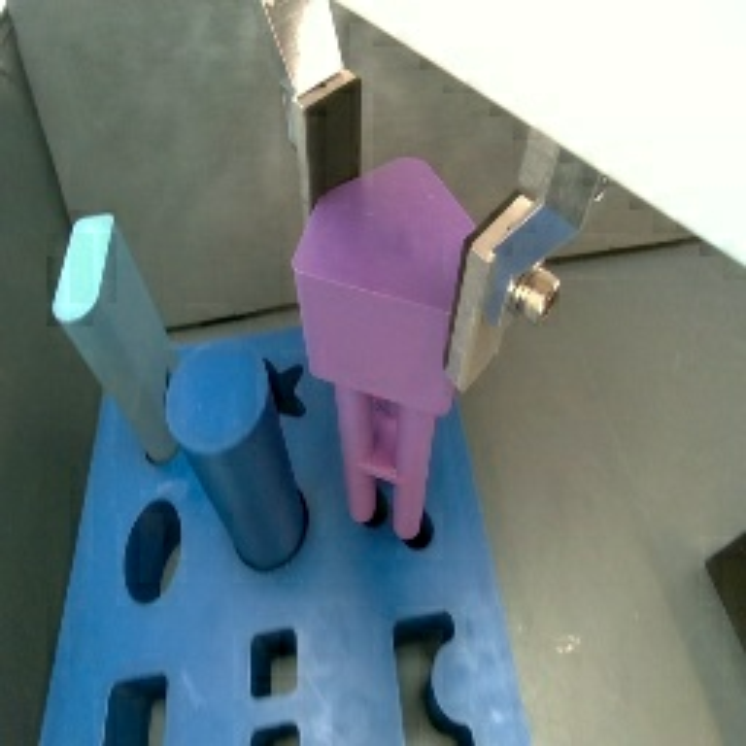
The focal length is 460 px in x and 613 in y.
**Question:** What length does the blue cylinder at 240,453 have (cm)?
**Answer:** 10.1cm

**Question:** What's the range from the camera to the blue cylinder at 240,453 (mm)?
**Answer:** 173mm

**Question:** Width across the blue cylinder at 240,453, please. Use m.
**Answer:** 0.037m

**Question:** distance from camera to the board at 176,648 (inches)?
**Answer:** 9.1in

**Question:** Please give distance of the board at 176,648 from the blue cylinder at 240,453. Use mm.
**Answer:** 114mm

